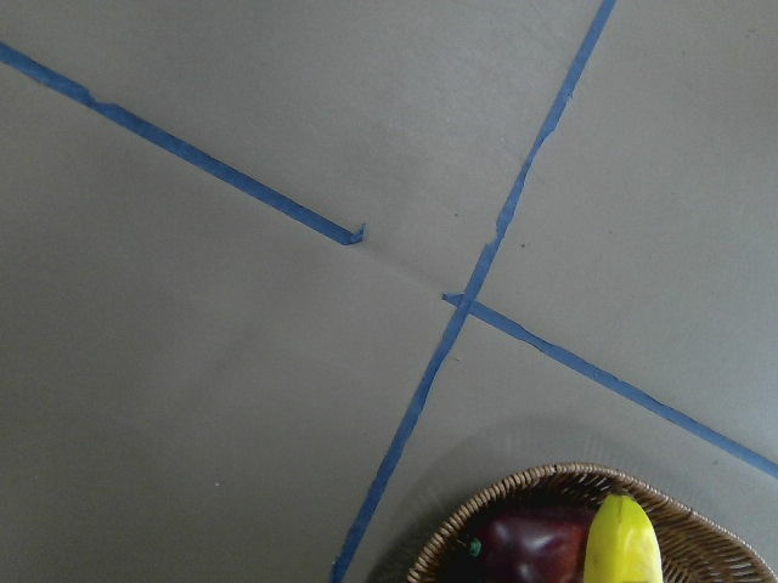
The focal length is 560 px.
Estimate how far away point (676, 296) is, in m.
0.435
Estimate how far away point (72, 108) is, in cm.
33.2
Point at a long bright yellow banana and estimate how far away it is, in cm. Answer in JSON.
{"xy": [623, 547], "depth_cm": 31.3}
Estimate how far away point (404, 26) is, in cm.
38.8
